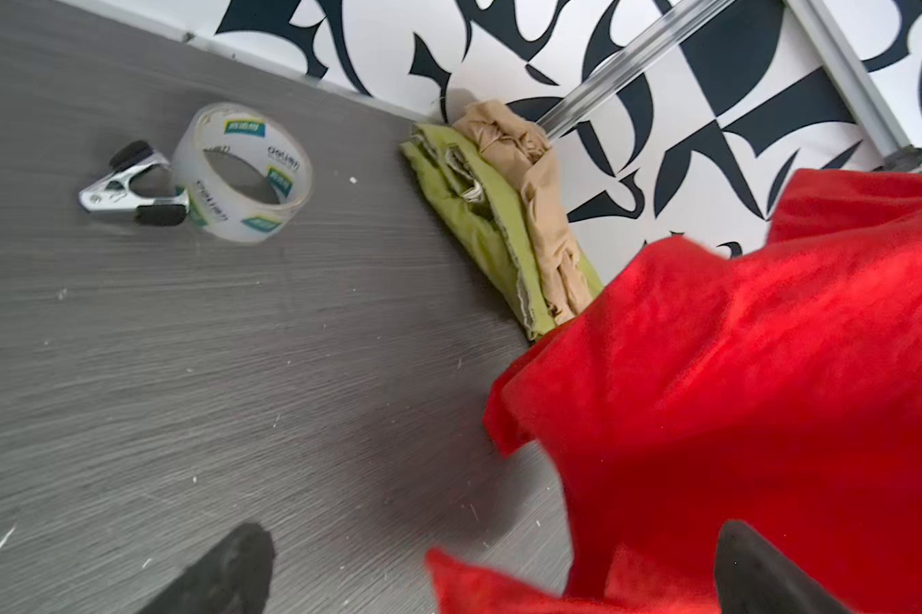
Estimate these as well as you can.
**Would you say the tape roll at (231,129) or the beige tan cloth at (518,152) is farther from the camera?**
the beige tan cloth

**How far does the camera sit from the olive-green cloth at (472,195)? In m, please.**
0.54 m

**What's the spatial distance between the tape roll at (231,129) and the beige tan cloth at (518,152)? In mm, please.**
390 mm

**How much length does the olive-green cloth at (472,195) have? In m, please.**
0.24 m

